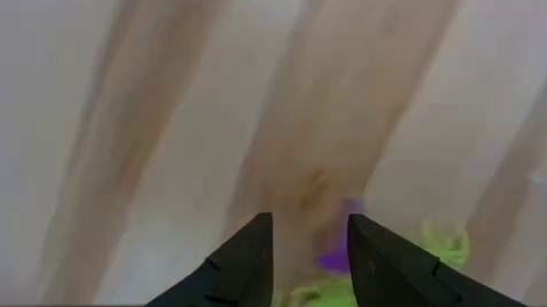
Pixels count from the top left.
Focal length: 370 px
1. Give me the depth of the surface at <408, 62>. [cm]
About 11.0 cm.
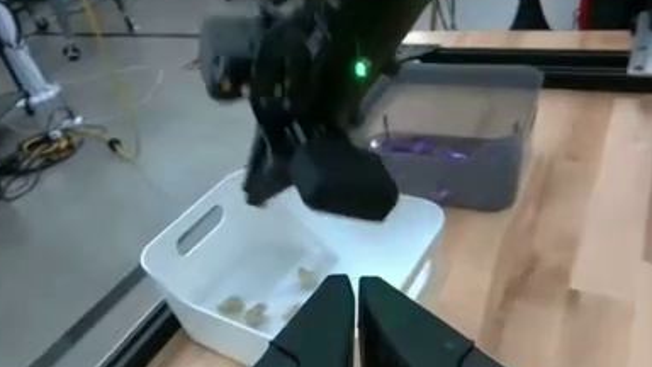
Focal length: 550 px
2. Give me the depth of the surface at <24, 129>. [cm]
About 302.4 cm.
